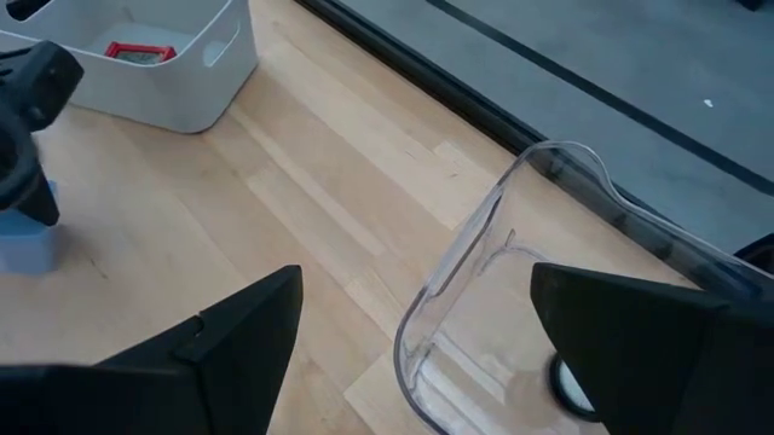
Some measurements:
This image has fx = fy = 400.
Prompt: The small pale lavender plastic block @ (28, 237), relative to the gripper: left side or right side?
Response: Left

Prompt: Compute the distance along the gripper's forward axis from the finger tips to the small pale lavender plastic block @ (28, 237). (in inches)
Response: 5.4in

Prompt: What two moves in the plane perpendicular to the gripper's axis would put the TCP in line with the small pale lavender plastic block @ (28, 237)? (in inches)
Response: 9.6in left, then 1.8in down

